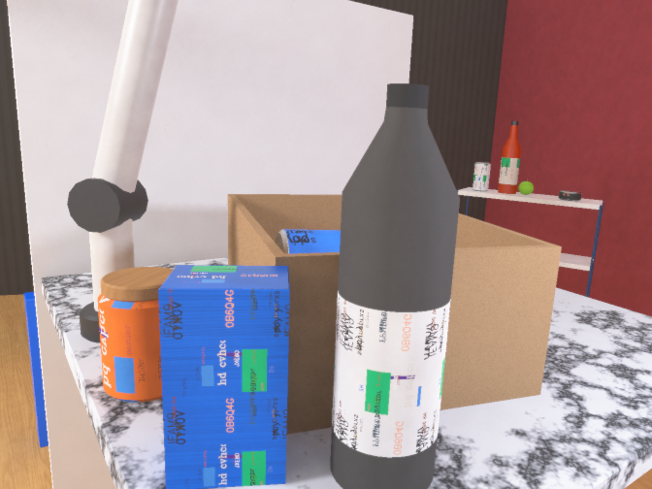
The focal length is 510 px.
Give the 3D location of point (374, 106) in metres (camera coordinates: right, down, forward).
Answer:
(0.120, -0.335, 1.230)

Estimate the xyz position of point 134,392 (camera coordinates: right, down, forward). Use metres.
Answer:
(-0.188, 0.146, 0.516)

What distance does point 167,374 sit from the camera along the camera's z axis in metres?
0.379

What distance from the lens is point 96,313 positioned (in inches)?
26.11

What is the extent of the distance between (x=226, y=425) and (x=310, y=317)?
4.49 inches

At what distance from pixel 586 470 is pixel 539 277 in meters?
0.184

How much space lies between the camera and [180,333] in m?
0.373

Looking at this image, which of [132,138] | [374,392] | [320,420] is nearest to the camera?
[374,392]

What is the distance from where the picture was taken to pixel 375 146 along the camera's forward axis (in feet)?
1.180

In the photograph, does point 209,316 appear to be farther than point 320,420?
No

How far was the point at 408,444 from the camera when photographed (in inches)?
14.95

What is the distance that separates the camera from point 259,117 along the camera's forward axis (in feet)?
3.537

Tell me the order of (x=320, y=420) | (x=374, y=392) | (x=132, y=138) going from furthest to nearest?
(x=132, y=138), (x=320, y=420), (x=374, y=392)

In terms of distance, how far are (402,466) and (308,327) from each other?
140 mm

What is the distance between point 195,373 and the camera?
38.1 cm

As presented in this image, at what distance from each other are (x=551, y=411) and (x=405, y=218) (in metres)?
0.322

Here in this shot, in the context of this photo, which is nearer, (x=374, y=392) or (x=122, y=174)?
(x=374, y=392)

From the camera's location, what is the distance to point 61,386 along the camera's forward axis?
0.981m

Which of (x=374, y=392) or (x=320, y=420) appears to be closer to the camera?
(x=374, y=392)

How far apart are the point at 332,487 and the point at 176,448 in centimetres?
12.5

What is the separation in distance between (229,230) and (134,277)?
0.279 m

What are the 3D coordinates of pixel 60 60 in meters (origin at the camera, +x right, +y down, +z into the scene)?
(-0.436, -0.303, 0.872)

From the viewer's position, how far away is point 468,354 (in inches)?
20.21
